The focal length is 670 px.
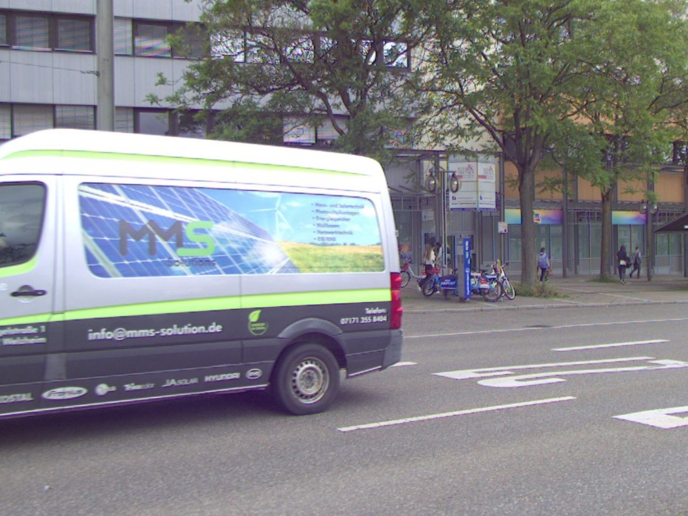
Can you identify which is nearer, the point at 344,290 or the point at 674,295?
the point at 344,290

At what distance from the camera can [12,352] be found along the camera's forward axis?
206 inches

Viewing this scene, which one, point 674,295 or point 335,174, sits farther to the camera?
point 674,295

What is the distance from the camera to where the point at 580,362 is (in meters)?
9.43

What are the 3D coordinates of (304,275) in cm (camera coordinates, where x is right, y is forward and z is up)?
(-39, 658, -16)

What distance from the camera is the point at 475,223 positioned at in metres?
33.7

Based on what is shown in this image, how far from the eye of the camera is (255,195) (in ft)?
20.9

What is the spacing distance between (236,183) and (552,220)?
33550 mm

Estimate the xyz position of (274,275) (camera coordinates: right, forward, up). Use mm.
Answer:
(-657, 6360, -160)

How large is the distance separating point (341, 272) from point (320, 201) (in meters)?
0.72

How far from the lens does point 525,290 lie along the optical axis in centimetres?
2233

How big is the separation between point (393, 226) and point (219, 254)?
6.57 feet

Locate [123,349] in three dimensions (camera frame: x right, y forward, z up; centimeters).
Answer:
(-186, 566, -74)

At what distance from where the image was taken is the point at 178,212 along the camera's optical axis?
5.98 meters

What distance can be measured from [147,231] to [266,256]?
1137mm

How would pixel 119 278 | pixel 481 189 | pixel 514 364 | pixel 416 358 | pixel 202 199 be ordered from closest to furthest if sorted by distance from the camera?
1. pixel 119 278
2. pixel 202 199
3. pixel 416 358
4. pixel 514 364
5. pixel 481 189

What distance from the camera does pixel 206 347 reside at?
19.5 ft

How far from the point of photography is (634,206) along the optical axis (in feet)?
122

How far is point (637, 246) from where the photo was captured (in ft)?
135

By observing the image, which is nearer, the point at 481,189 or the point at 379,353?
the point at 379,353

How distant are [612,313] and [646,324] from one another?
2.77 meters

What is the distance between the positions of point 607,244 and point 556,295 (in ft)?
53.5

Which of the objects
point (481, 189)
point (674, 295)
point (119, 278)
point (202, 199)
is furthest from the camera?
point (481, 189)
